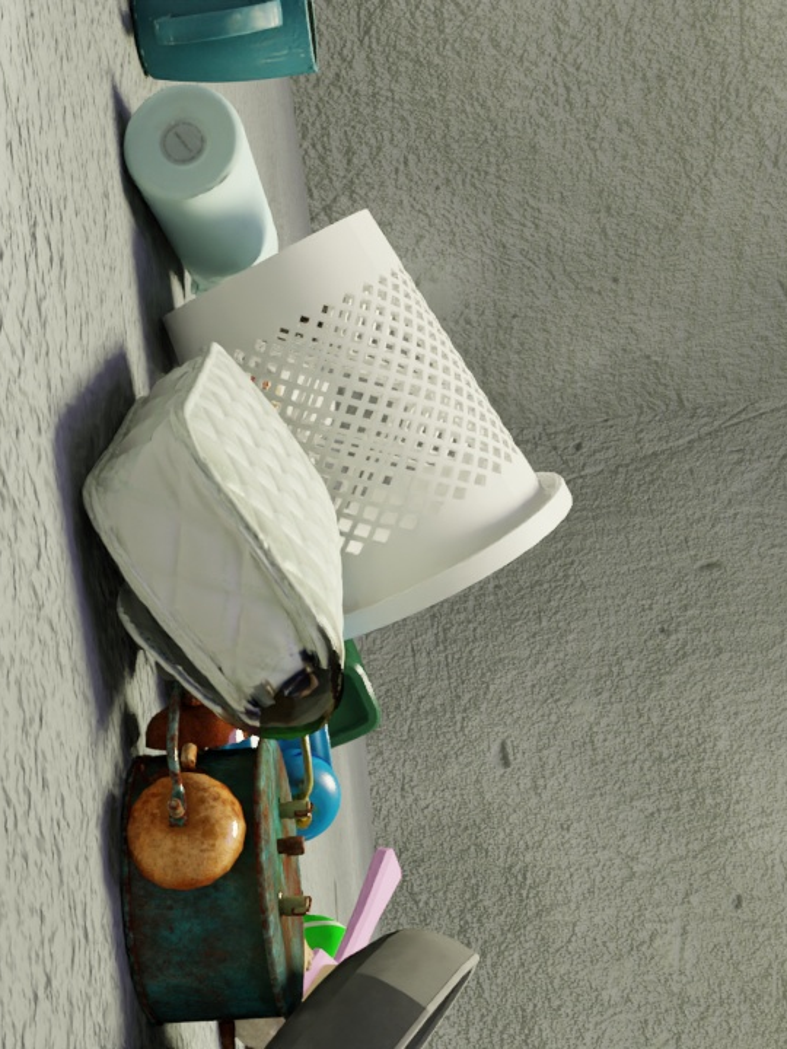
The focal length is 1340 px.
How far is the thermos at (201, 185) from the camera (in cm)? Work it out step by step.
Opposite edges: (157, 90), (246, 268)
Real size across the view: about 11.9 cm
Size in pixels = sqrt((246 - 157)^2 + (268 - 90)^2) = 199 px
Distance from the camera = focal length * real size / size in pixels = 1340 * 11.9 / 199 = 80.1 cm
